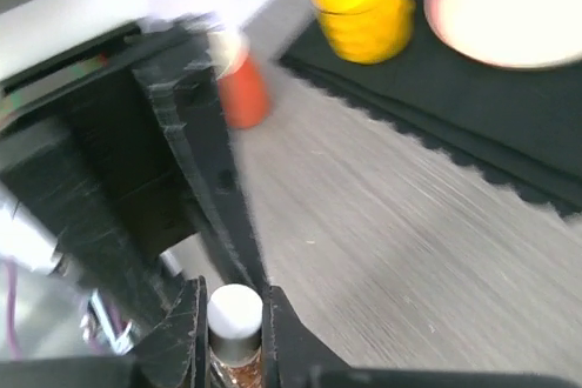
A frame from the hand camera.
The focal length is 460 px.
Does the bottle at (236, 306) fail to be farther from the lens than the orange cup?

yes

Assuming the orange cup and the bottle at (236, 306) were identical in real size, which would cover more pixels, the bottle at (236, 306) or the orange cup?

the bottle

